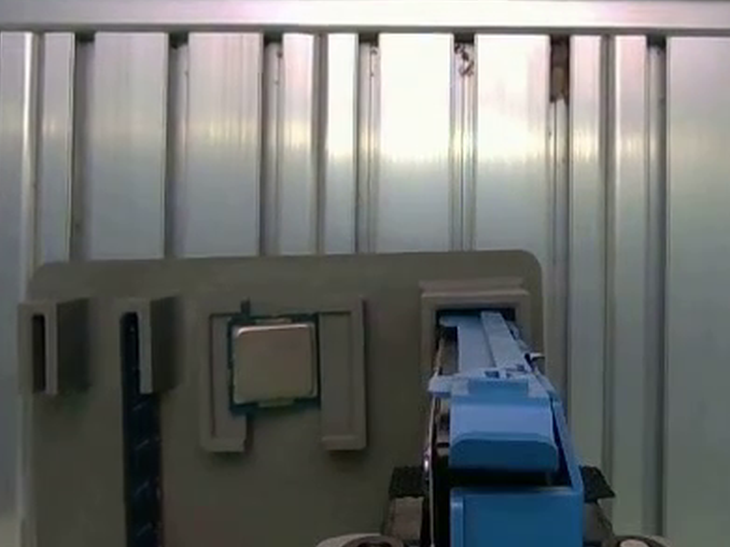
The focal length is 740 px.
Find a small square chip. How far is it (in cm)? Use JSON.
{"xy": [275, 361], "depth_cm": 28.8}
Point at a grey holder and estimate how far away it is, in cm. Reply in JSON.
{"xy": [393, 294], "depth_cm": 29.8}
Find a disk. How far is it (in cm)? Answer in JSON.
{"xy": [495, 385], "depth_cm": 14.1}
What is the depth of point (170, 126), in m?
0.312
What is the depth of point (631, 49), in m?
0.308
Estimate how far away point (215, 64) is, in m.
0.310
